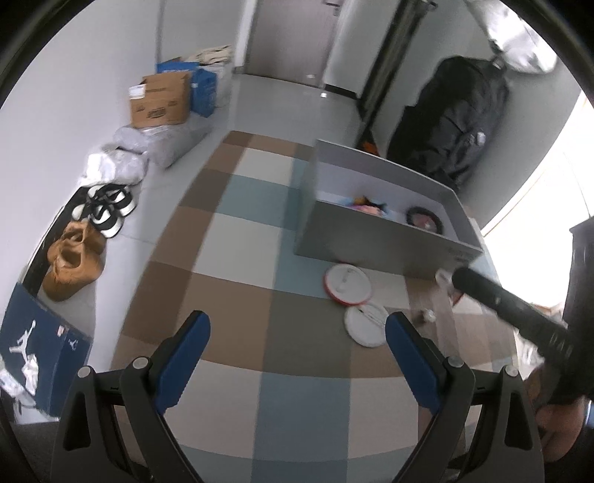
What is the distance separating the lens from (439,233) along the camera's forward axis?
0.236 m

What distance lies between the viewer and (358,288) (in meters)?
0.186

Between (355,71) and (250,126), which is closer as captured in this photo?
(250,126)

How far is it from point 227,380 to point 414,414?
0.149 m

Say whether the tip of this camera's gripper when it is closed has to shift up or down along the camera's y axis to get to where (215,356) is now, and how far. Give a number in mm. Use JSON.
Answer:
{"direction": "down", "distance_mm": 33}

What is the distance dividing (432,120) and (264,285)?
528 mm

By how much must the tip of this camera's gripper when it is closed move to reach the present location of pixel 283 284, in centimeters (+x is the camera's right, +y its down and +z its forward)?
(-1.0, -1.1, 4.7)

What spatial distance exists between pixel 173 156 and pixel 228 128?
42.3 centimetres

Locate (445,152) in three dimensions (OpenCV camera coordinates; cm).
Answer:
(34.5, -23.5, 41.1)

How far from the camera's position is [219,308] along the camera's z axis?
6.07 inches

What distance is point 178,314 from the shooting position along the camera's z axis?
14.3cm

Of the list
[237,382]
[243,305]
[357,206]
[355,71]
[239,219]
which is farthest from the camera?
[355,71]

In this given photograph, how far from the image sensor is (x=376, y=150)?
1107mm

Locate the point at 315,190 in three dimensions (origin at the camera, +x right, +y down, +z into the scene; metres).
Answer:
(0.013, -0.044, 0.155)

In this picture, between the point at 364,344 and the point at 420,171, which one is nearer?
the point at 364,344

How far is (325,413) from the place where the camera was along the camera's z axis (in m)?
0.127

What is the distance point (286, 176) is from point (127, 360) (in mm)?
241

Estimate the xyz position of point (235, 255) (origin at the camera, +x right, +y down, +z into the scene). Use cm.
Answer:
(-5.0, 0.2, 18.1)

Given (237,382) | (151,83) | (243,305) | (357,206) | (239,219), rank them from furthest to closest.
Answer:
1. (151,83)
2. (357,206)
3. (239,219)
4. (243,305)
5. (237,382)

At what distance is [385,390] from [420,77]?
1157 millimetres

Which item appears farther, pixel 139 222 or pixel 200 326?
pixel 139 222

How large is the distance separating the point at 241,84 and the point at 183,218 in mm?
2095

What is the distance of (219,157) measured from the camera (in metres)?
0.249

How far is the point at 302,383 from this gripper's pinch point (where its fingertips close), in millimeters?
54

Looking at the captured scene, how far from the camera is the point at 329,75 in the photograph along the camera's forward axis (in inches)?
70.48

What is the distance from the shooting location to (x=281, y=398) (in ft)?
0.422

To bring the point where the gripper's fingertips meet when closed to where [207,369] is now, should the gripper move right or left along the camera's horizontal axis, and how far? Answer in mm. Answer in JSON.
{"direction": "left", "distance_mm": 58}
